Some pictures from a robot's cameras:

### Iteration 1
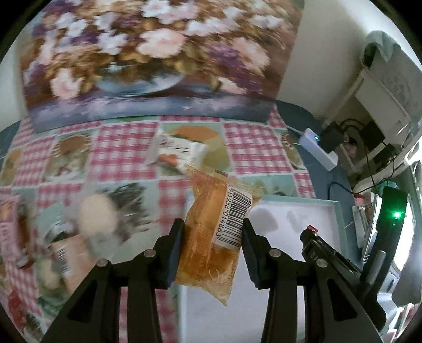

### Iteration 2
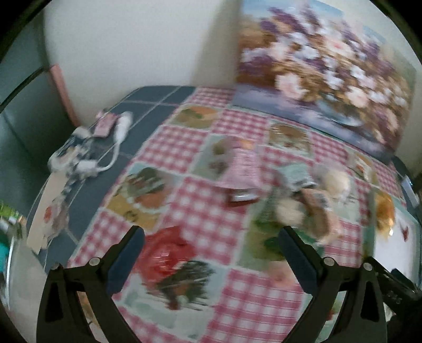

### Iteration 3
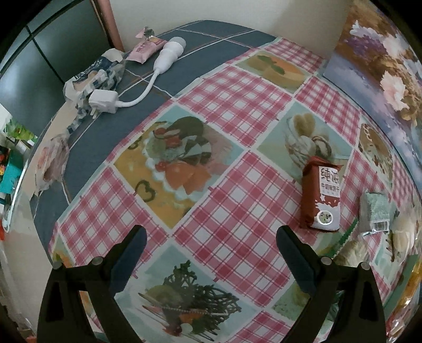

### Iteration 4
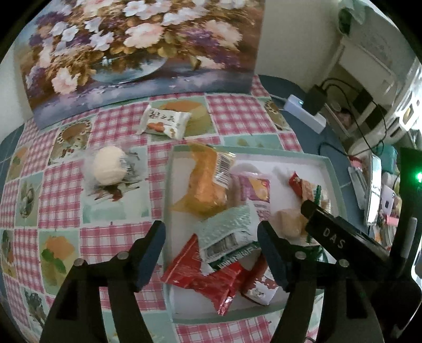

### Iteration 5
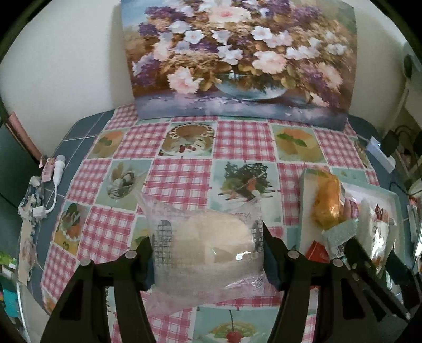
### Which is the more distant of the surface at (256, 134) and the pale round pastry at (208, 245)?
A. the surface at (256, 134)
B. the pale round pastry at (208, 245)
A.

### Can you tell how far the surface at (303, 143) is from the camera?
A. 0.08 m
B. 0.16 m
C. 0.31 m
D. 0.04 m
C.

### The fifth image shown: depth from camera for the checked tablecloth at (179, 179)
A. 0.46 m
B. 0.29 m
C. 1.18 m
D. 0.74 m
B.

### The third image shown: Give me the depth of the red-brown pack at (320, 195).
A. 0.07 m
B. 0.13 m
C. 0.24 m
B.

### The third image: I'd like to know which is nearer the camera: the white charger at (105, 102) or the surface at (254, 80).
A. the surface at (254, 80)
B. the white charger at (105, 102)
B.

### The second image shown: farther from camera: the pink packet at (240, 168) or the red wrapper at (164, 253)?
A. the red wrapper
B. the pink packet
B.

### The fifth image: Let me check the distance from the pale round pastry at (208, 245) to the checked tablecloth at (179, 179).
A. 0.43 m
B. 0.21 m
B.

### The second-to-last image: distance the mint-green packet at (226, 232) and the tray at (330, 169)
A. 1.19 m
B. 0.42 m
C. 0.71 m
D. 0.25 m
D.

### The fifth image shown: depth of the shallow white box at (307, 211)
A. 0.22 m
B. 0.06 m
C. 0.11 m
A.

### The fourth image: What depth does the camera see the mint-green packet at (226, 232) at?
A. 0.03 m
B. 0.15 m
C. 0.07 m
B.

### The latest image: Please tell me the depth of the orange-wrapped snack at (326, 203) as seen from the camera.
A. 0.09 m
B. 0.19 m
B.

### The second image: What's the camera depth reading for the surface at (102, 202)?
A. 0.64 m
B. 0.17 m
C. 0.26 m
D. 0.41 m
C.

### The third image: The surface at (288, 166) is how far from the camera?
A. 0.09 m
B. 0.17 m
B.

